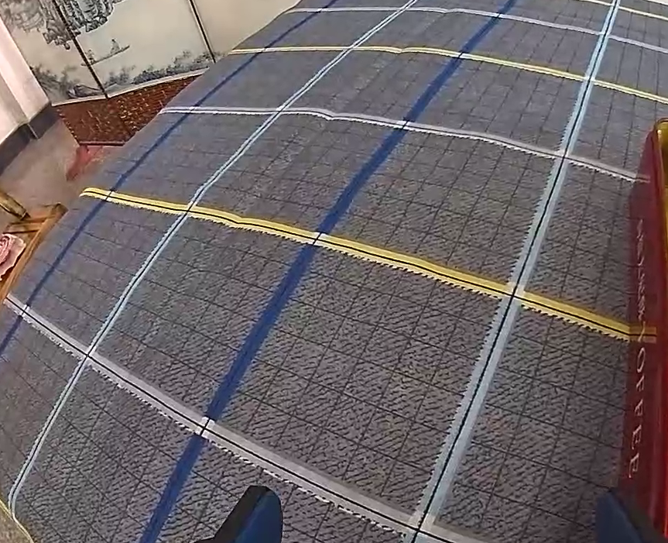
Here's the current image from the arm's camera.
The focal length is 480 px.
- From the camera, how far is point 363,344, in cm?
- 20.5 centimeters
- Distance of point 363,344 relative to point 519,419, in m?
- 0.074 meters
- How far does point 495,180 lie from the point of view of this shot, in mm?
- 251 millimeters
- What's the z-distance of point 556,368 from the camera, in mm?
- 175 millimeters
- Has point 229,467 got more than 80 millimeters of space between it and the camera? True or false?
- true
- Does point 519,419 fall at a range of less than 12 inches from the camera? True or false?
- true
